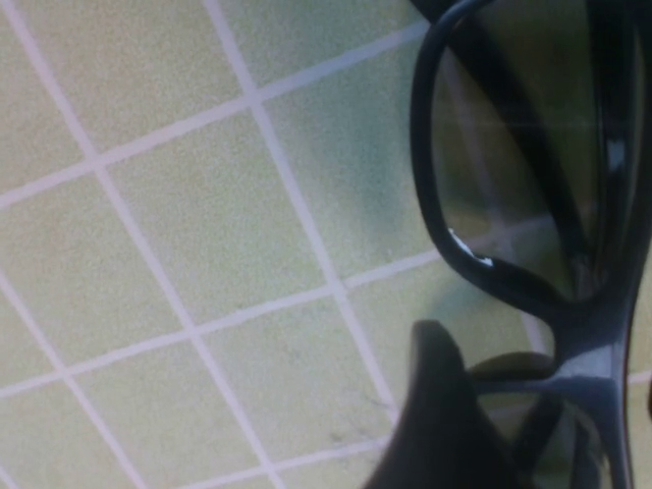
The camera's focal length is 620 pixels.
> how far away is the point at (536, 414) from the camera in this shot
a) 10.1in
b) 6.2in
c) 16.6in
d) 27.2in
b
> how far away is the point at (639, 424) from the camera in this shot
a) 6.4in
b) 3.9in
a
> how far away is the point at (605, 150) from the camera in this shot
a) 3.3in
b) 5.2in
b
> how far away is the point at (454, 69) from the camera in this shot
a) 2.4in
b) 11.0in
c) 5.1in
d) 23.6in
c
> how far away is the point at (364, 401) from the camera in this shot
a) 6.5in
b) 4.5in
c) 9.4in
a
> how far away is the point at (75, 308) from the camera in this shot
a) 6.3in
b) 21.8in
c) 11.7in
a
